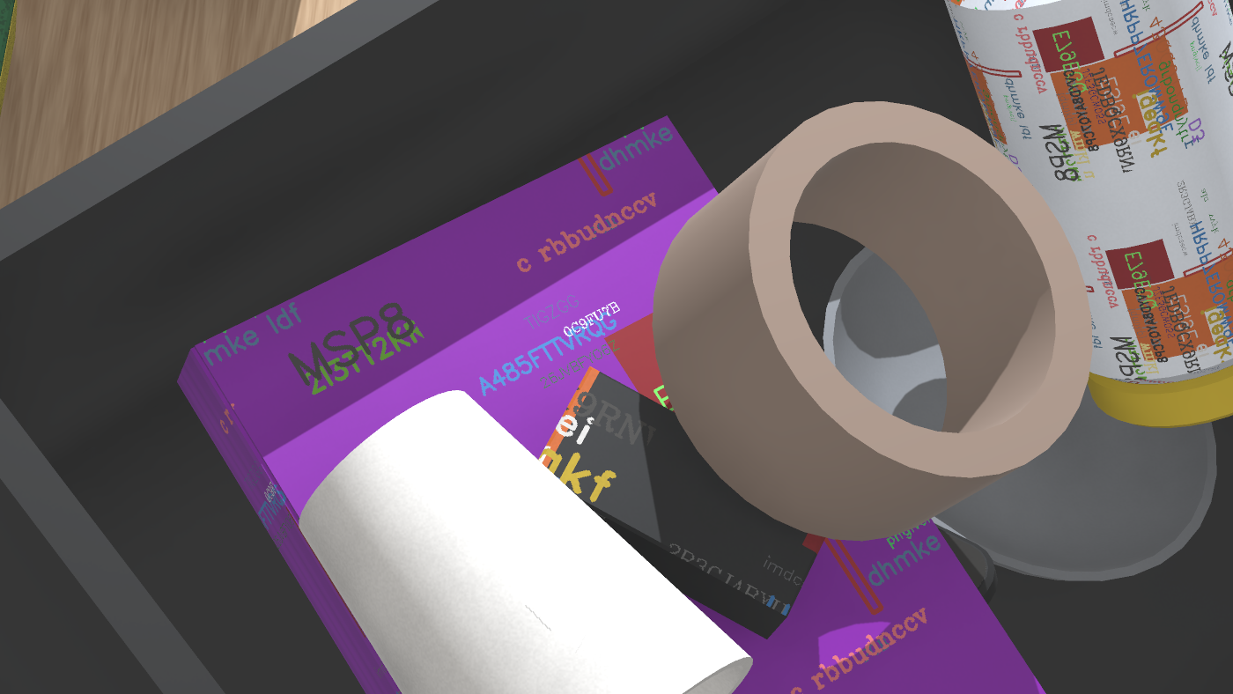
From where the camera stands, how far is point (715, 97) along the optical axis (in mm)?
855

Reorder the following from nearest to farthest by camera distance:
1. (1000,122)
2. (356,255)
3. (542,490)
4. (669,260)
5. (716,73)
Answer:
(542,490) < (669,260) < (1000,122) < (356,255) < (716,73)

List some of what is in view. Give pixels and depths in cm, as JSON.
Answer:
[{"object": "box", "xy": [676, 505], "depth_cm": 66.2}]

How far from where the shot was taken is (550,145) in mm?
826

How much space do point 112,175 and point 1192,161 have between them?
28.6cm

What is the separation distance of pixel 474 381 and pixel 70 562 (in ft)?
0.46

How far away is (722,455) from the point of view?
653 millimetres

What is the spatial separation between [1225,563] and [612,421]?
0.834ft

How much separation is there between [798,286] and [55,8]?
24.2 centimetres

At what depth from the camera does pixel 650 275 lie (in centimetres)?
71.0

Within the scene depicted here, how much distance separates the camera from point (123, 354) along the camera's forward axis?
28.03 inches

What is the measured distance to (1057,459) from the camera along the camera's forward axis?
2.595 ft

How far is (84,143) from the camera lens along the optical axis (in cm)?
80.2

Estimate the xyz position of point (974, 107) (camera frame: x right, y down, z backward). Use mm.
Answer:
(117, -78, -876)

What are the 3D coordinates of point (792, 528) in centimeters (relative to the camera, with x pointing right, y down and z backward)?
(4.3, 4.5, -66.6)

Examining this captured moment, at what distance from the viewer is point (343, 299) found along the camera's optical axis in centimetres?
68.1

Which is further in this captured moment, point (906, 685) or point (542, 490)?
point (906, 685)

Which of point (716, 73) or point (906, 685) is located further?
point (716, 73)
